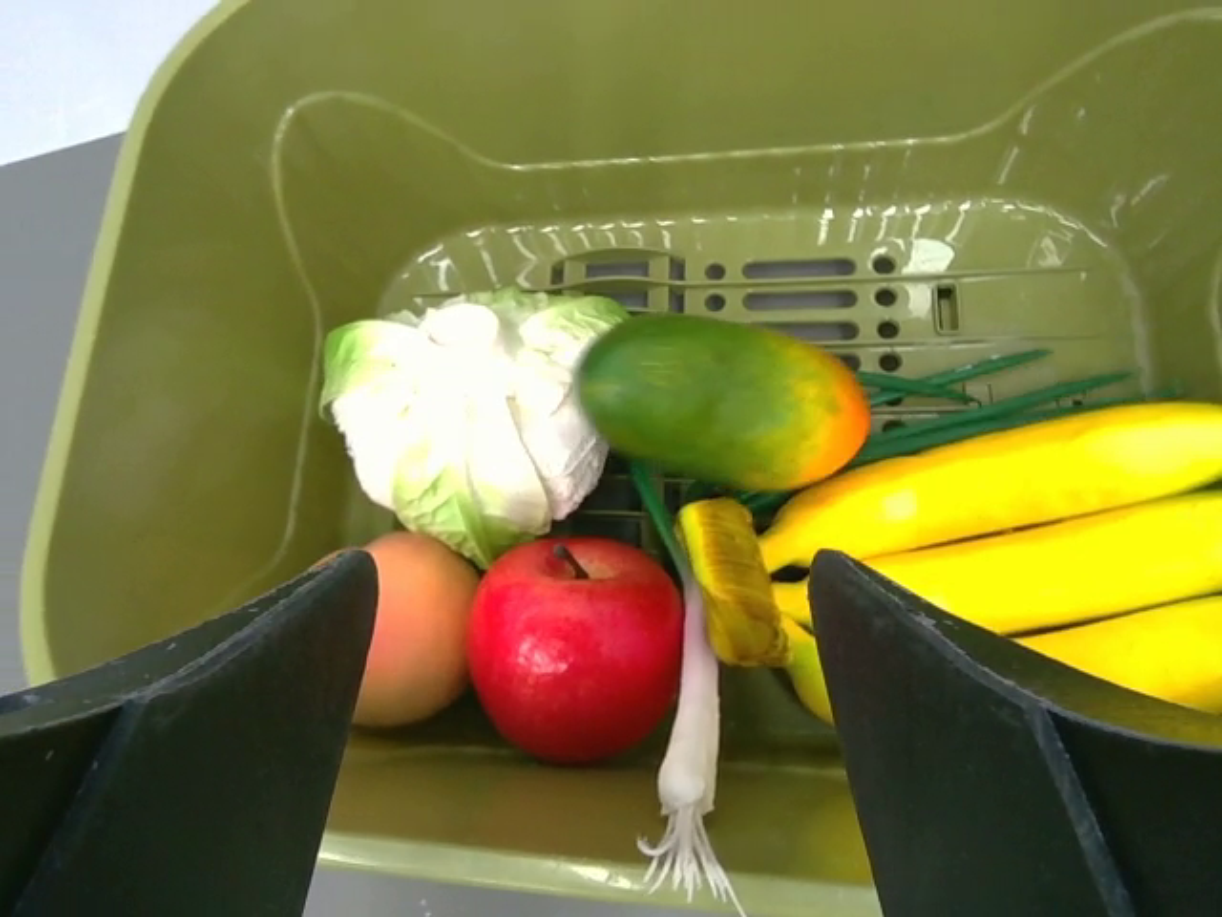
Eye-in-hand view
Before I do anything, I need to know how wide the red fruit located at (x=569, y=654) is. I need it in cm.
Approximately 6.9 centimetres.
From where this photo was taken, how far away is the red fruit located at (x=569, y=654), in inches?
It's about 9.0 inches away.
